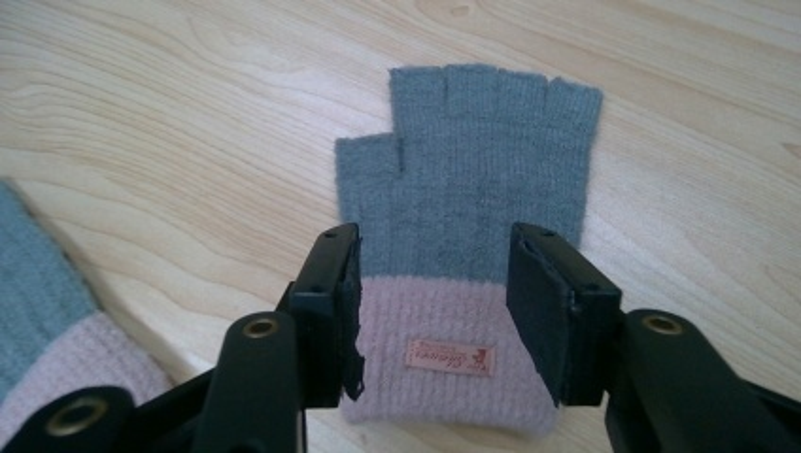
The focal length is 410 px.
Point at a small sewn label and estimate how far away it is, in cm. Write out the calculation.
Location: (452, 357)
Edge pixels: (407, 352), (494, 362)
Apparent span = √((494 - 407)² + (362 - 352)²) = 88 px
Actual span ≈ 3.4 cm
Distance from the camera = focal length × actual span / apparent span = 410 × 3.4 / 88 = 15.8 cm
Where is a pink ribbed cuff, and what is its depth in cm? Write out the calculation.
Location: (441, 310)
Edge pixels: (448, 422), (457, 282)
Apparent span = √((457 - 448)² + (422 - 282)²) = 140 px
Actual span ≈ 5.4 cm
Distance from the camera = focal length × actual span / apparent span = 410 × 5.4 / 140 = 15.8 cm
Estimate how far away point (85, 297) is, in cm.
17.4
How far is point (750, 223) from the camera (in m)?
0.168
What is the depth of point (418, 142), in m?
0.181
